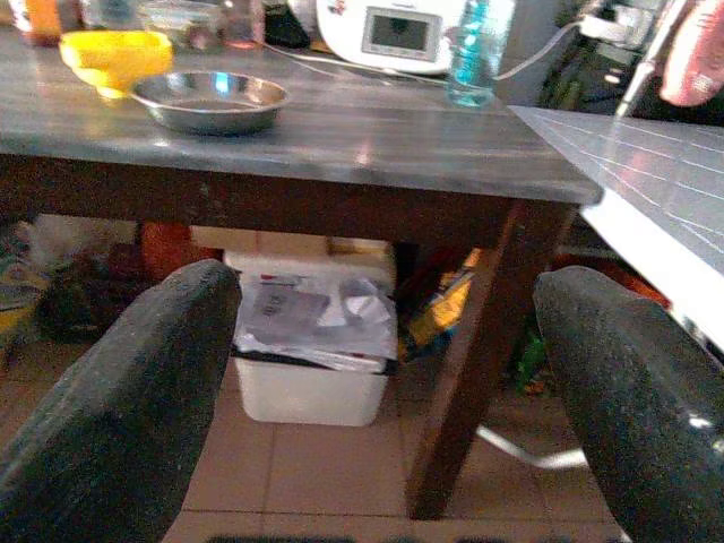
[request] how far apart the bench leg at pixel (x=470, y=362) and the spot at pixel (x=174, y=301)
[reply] 22.6 in.
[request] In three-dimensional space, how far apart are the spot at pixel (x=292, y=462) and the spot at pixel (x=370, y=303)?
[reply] 14.4 in.
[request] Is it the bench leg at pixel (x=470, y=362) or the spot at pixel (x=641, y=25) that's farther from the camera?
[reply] The spot at pixel (x=641, y=25).
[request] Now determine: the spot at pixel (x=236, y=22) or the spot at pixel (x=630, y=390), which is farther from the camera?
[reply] The spot at pixel (x=236, y=22).
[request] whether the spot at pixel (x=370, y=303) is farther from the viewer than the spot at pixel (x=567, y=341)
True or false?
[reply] True.
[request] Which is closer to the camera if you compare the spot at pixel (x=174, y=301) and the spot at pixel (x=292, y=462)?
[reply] The spot at pixel (x=174, y=301).
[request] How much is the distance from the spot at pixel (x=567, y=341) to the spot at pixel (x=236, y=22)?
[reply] 35.7 in.
